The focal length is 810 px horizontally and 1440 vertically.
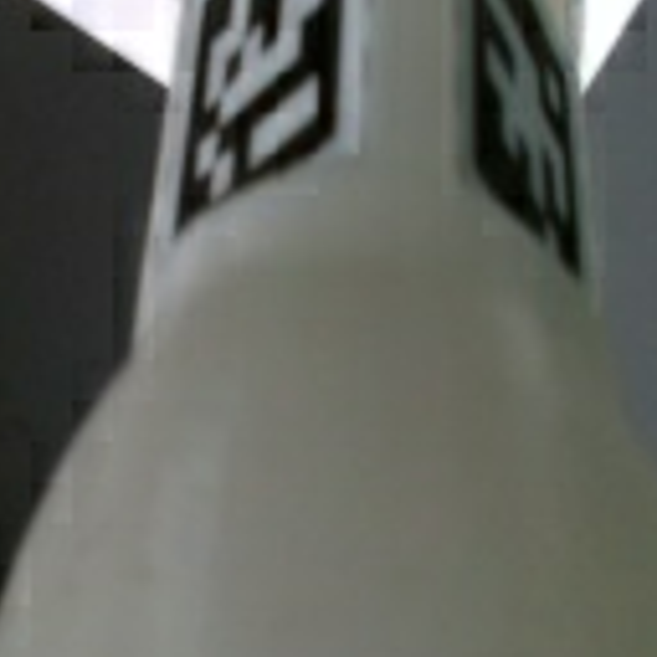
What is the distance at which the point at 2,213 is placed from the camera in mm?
239

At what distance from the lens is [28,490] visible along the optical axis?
0.31 metres

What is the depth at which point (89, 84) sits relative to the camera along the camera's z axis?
21.3cm

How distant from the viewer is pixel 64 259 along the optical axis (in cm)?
24.7

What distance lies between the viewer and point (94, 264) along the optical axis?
0.25 meters

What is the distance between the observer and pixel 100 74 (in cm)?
21.1

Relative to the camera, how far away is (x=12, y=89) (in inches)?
8.49

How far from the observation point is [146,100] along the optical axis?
21.5 cm

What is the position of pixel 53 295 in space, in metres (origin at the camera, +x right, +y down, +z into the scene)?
(-0.088, -0.006, 0.256)

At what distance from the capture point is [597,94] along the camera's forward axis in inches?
8.08
